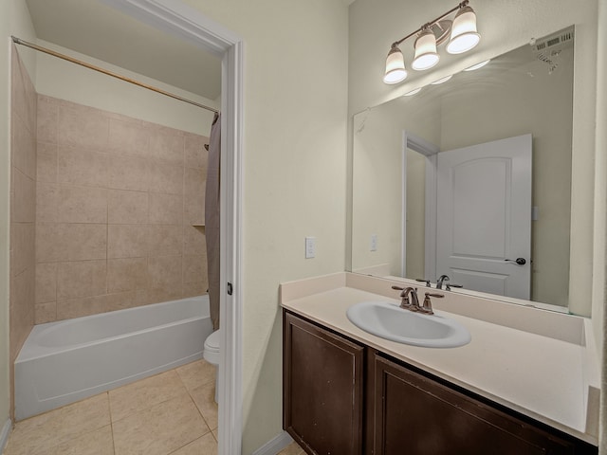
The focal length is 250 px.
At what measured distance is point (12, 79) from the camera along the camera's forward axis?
1430 mm

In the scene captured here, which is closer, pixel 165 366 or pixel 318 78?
pixel 318 78

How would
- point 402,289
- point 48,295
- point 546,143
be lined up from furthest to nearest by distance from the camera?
point 48,295 > point 402,289 > point 546,143

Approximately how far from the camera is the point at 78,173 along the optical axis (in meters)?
2.11

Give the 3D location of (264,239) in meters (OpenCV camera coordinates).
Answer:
(-0.20, 0.06, 1.25)

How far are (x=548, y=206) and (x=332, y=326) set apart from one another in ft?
3.11

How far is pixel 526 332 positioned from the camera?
0.95 meters

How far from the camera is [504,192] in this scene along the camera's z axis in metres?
1.05

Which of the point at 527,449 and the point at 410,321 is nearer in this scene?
the point at 527,449

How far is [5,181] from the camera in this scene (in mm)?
1354

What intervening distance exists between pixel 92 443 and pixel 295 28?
99.1 inches

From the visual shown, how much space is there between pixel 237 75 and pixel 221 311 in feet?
3.64

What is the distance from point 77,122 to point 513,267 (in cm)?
318

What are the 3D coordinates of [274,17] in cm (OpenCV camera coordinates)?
(-15, -108, 127)

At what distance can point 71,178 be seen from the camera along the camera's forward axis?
2.08 meters

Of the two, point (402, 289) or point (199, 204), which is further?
point (199, 204)

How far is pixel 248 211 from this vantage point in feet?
3.92

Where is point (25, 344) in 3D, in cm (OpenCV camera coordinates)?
(-190, 80, 169)

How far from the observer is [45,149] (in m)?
1.97

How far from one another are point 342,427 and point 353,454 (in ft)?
0.27

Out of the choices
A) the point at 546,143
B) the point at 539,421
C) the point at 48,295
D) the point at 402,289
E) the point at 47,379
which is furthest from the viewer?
the point at 48,295

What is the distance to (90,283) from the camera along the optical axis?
7.14ft

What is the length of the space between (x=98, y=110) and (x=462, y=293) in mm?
3089
